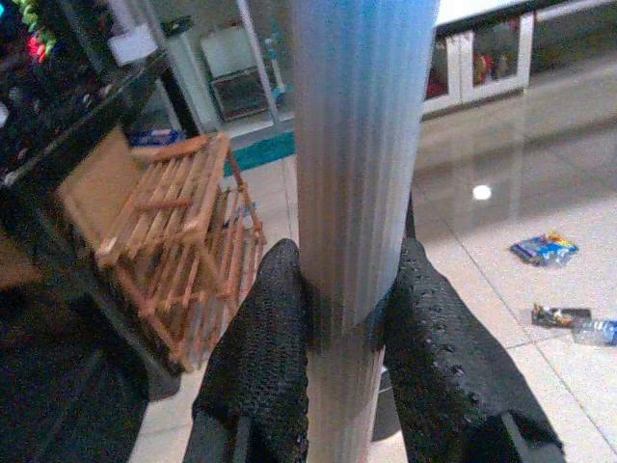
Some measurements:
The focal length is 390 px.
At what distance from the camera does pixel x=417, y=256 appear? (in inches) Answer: 3.6
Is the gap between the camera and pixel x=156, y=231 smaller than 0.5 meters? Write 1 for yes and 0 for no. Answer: 0
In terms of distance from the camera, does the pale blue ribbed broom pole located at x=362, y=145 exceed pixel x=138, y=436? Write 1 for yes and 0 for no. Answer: 0
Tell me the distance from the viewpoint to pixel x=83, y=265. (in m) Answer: 0.857
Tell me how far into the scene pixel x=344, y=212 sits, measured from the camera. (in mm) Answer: 66
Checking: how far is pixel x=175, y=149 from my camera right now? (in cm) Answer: 125.6
